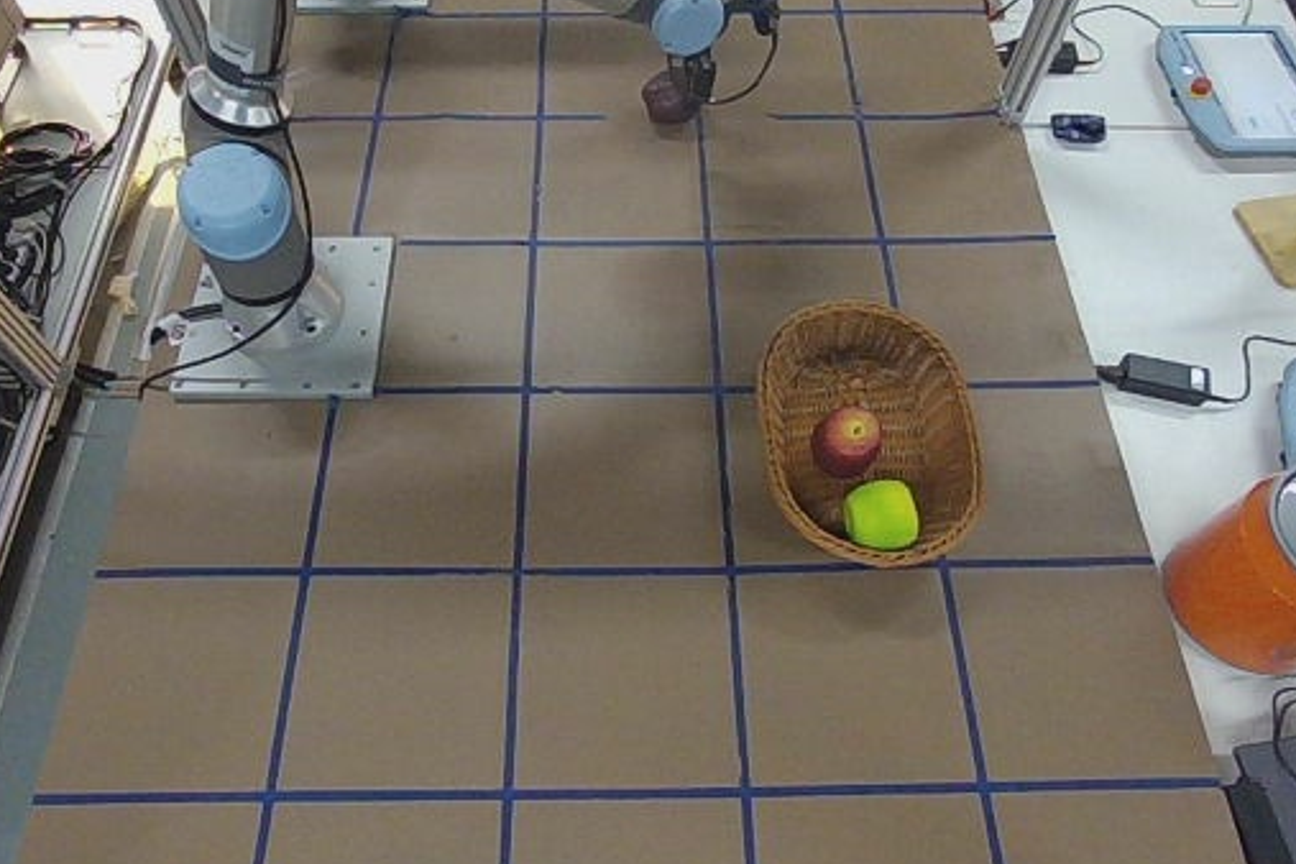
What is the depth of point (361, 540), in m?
1.086
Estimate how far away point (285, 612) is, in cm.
104.1
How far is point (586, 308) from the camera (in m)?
1.249
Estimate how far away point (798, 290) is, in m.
1.258
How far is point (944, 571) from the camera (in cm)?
105.9
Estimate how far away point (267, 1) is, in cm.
96.7
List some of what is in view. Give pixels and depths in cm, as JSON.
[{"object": "small blue device", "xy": [1064, 126], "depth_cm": 149.4}, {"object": "black power brick", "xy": [1136, 371], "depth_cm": 126.1}]
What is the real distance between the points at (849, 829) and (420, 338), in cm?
76.6
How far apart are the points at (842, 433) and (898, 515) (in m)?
0.114
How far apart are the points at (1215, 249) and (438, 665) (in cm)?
125.1
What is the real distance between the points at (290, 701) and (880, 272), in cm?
90.3
